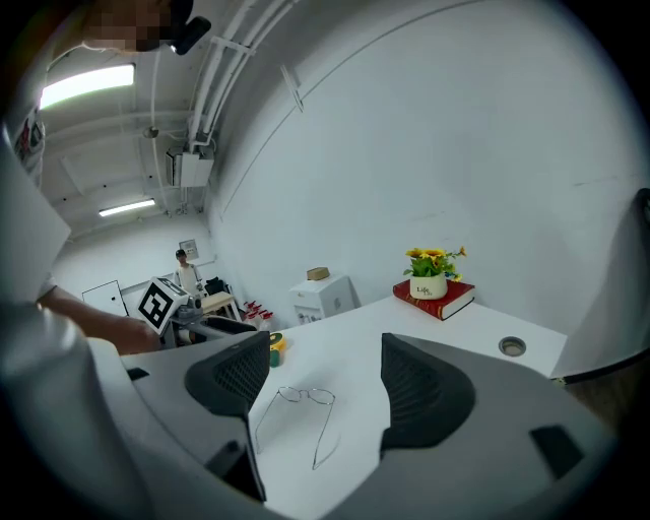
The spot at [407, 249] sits 71.7 centimetres from the camera.
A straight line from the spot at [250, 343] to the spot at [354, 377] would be 35.3 centimetres long.
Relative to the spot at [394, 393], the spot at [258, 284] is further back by 210.7 centimetres.
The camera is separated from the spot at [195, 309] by 22.3 centimetres.
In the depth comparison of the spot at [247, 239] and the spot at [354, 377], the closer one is the spot at [354, 377].
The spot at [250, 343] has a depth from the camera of 7.2 centimetres.
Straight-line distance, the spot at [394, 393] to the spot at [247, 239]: 235.2 centimetres.
